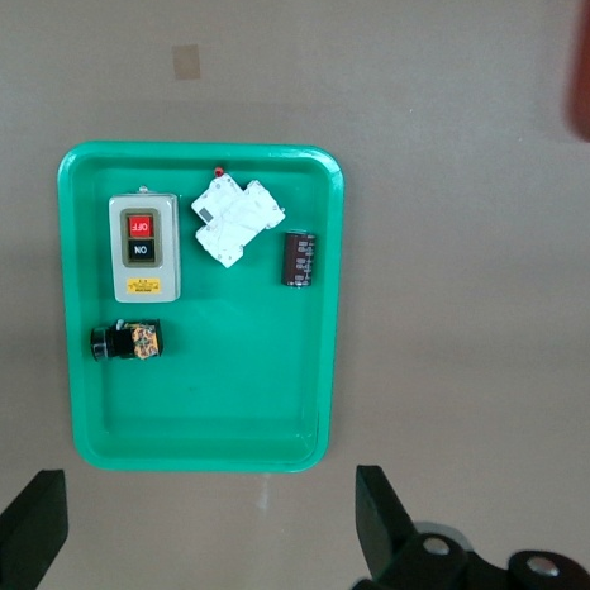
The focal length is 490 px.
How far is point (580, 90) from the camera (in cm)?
46.0
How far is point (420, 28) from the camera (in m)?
0.445
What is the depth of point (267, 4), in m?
0.439
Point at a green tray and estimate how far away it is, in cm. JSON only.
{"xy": [214, 399], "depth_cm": 52.7}
